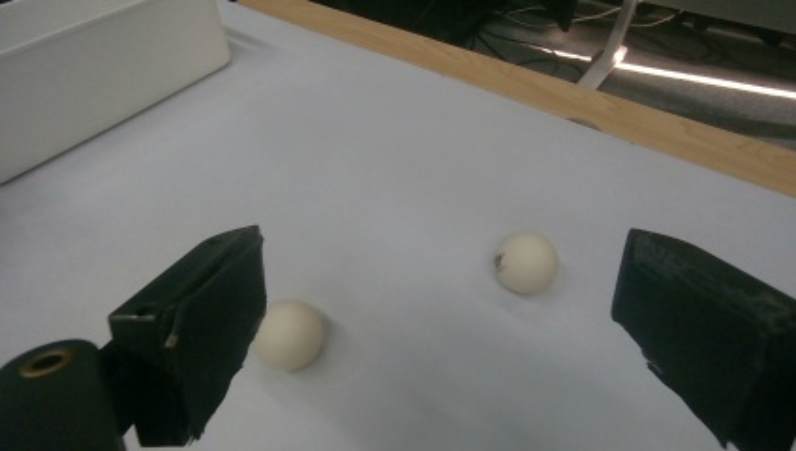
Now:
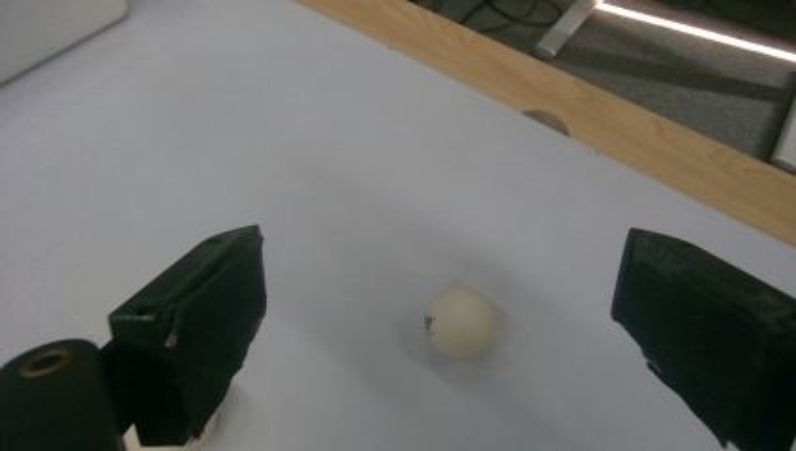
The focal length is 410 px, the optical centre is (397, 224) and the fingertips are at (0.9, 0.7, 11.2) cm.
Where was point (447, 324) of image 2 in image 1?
[515, 263]
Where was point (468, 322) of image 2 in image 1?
[533, 265]
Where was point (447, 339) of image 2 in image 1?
[516, 271]
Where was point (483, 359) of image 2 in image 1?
[543, 298]
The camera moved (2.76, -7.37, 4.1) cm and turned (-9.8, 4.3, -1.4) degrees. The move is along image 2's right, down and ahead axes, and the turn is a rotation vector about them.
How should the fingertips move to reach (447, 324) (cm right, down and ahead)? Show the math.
Same point in image 1: (515, 263)
Lens distortion: small
Corrected for the turn = (515, 263) rotated by (9.8, -4.3, 1.4) degrees = (482, 195)
Disparity in y = 195 − 324 = -129 px
Pixels from centre = 195 − 224 = -29 px
Depth = (focal length × move down − pixels from centre × move ahead) / disparity = (410 × (-7.37) − (-29) × 4.1) / (-129) = (-3021.7 − (-118.9)) / (-129) = -2902.8 / (-129) = 22.5 cm
Right of the camera = (x − centre x) × depth / focal length = (447 − 397) × 22.5 / 410 = 2.7 cm
Down from the camera = (y − centre y) × depth / focal length = (324 − 224) × 22.5 / 410 = 5.5 cm
From the fingertips = (right, down, depth) − fingertips = (2.7, 5.5, 22.5) − (0.9, 0.7, 11.2) = (1.8, 4.8, 11.3) cm
Would closing now pinch that exact spot? no
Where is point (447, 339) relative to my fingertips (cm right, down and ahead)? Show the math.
Same point in image 1: (516, 271)
Lens distortion: small
Corrected for the turn = (516, 271) rotated by (9.8, -4.3, 1.4) degrees = (482, 203)
Disparity in y = 203 − 339 = -136 px
Pixels from centre = 203 − 224 = -21 px
Depth = (focal length × move down − pixels from centre × move ahead) / disparity = (410 × (-7.37) − (-21) × 4.1) / (-136) = (-3021.7 − (-86.1)) / (-136) = -2935.6 / (-136) = 21.6 cm
Right of the camera = (x − centre x) × depth / focal length = (447 − 397) × 21.6 / 410 = 2.6 cm
Down from the camera = (y − centre y) × depth / focal length = (339 − 224) × 21.6 / 410 = 6.1 cm
From the fingertips = (right, down, depth) − fingertips = (2.6, 6.1, 21.6) − (0.9, 0.7, 11.2) = (1.7, 5.4, 10.4) cm
Would closing now pinch that exact spot? no
